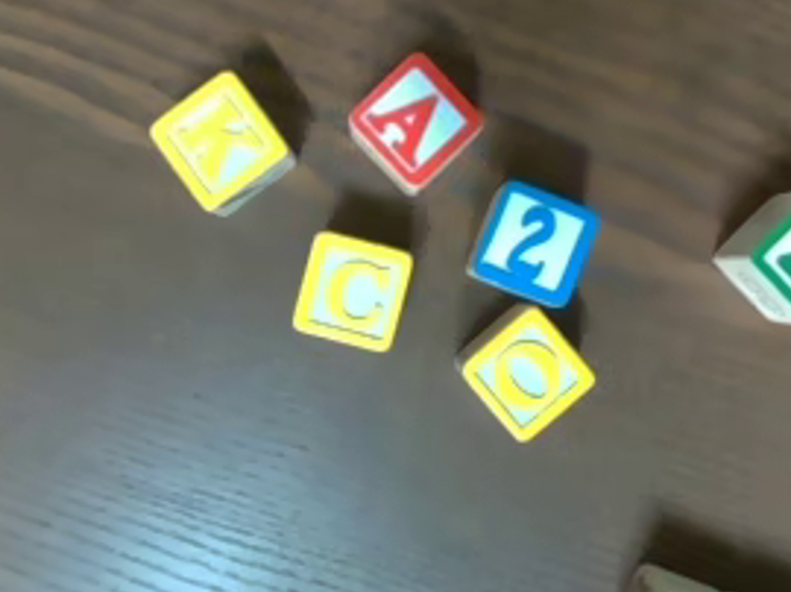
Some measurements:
(1) What's the cube @ (414, 121)'s width in millimetres? Use a full sentence.
Solution: The cube @ (414, 121) is roughly 31 mm across.
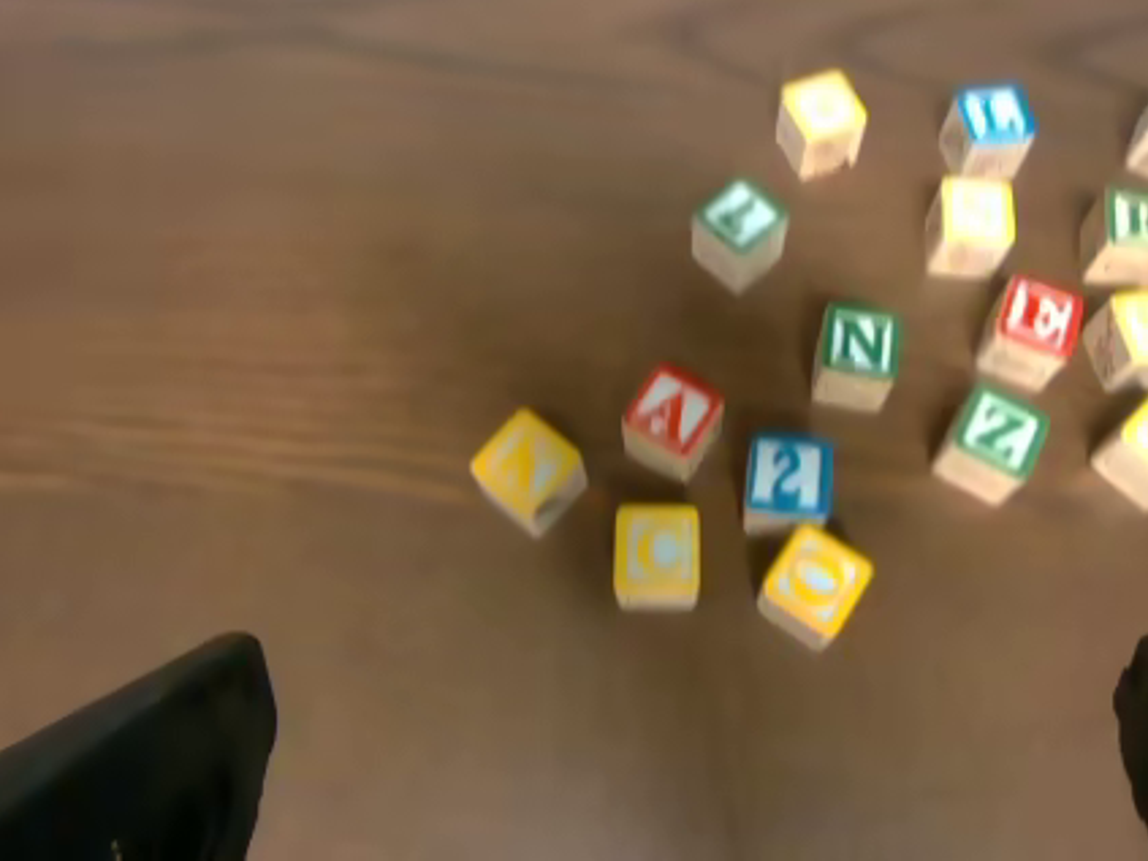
(2) What's the blue cube @ (788, 479)'s width in millimetres? Use a full sentence.
Solution: The blue cube @ (788, 479) is roughly 31 mm across.
